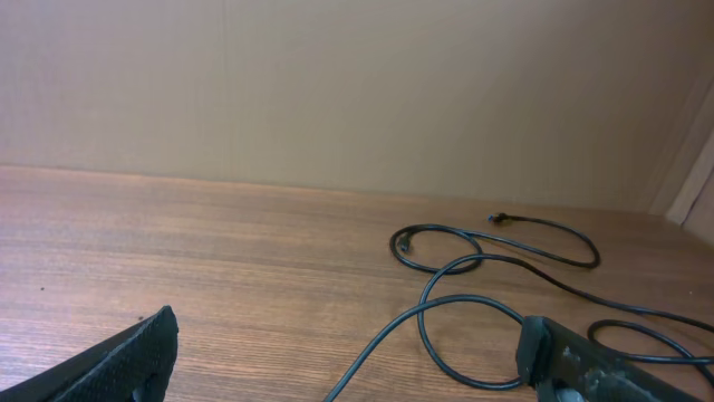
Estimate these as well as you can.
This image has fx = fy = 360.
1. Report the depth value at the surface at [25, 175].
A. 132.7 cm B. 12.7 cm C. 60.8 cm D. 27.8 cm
C. 60.8 cm
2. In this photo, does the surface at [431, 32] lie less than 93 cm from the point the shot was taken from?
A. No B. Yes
B. Yes
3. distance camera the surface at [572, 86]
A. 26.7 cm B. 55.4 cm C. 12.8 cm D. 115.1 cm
B. 55.4 cm
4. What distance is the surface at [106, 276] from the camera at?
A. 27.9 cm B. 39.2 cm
B. 39.2 cm
